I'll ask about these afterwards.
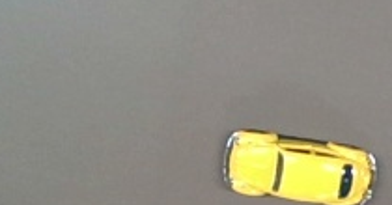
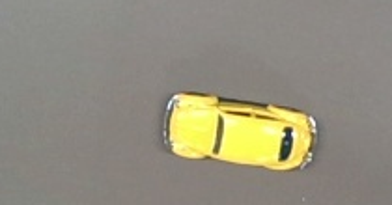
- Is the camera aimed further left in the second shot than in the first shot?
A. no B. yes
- A. no
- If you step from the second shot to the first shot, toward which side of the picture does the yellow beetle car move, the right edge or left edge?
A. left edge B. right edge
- B. right edge
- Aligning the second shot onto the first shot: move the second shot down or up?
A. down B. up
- A. down
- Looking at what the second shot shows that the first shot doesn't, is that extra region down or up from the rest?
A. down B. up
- A. down
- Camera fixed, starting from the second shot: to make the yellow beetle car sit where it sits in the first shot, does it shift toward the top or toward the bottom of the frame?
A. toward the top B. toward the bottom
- B. toward the bottom
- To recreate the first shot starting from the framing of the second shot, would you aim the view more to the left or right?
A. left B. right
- A. left
